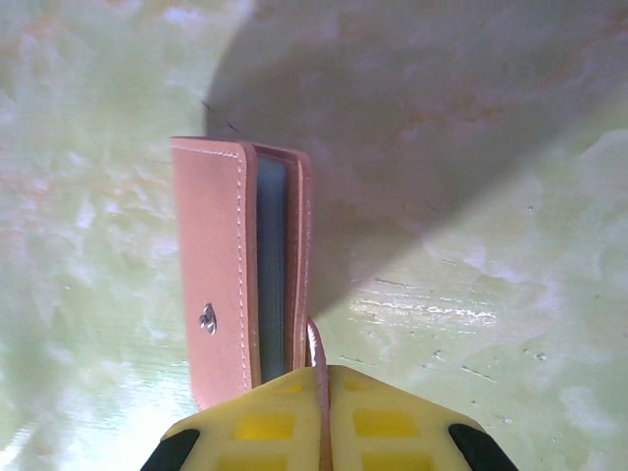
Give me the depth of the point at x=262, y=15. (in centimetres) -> It's 13.0 cm away.
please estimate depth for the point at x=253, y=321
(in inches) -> Looks like 3.6 in.
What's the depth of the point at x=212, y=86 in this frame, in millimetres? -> Roughly 140 mm.
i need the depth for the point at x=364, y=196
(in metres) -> 0.140 m from the camera.
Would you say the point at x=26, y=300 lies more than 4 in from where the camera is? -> yes
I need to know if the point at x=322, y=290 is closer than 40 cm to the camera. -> yes
